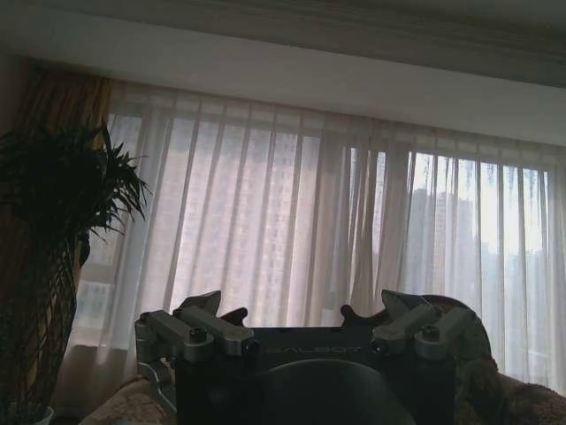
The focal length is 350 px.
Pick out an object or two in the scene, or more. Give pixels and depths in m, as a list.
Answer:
- plant (54, 231): 1.638 m

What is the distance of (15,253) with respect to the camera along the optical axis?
2138 millimetres

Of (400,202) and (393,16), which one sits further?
(400,202)

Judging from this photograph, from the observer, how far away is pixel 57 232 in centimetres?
164.3

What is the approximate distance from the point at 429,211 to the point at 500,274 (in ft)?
2.248

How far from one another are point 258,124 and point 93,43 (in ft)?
3.718

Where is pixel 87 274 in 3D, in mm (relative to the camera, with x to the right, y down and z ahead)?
(-1331, 388, 2340)

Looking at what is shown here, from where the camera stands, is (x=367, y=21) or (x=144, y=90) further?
(x=144, y=90)

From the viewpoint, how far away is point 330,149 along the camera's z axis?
2614 mm

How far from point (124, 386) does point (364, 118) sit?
2.313 m

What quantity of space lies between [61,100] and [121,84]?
0.413 metres

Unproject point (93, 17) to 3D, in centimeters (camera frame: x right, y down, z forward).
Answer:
(-95.1, -99.2, 172.3)

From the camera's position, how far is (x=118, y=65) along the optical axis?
2208 mm

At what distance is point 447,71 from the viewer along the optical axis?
5.939ft

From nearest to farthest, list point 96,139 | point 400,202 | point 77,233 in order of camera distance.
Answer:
point 77,233
point 96,139
point 400,202

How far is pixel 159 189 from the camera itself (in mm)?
2466

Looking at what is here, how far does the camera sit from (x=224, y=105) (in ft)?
8.535

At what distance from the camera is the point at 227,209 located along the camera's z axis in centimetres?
247.8
